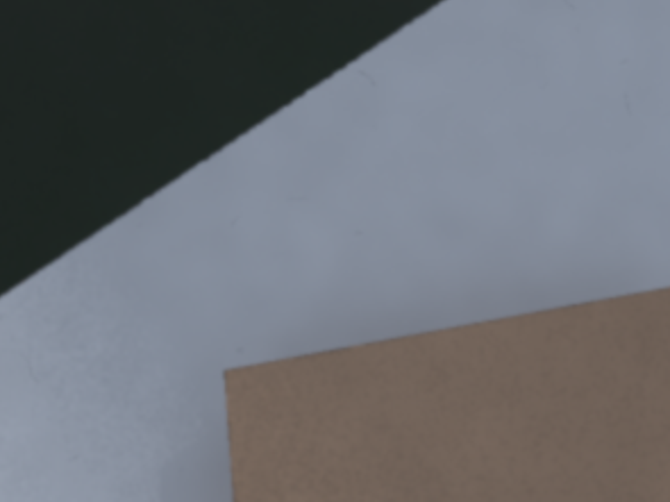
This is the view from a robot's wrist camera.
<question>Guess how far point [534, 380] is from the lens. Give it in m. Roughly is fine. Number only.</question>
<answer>0.20</answer>
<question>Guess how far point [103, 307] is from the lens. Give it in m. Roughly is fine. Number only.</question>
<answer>0.25</answer>
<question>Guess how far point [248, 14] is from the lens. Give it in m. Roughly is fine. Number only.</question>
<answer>0.73</answer>
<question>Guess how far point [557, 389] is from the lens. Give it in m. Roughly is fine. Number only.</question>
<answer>0.19</answer>
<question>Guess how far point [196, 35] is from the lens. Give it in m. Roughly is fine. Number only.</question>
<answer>0.71</answer>
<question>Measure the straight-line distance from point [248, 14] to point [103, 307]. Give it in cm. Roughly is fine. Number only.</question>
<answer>52</answer>
